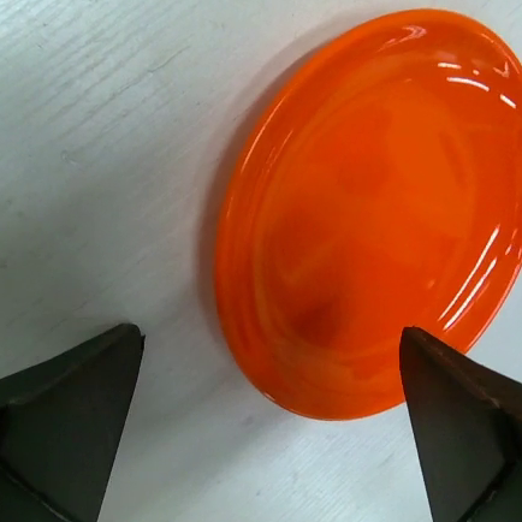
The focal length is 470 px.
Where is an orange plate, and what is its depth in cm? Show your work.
Location: (380, 213)
Opposite edges: (283, 406), (475, 22)
Apparent span = sqrt((475 - 283)**2 + (406 - 22)**2) = 429 px
Real span ~ 14.8 cm
Distance from the camera = focal length * real span / apparent span = 470 * 14.8 / 429 = 16.2 cm
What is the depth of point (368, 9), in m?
0.15
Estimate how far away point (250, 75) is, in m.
0.14
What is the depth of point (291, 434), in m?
0.21
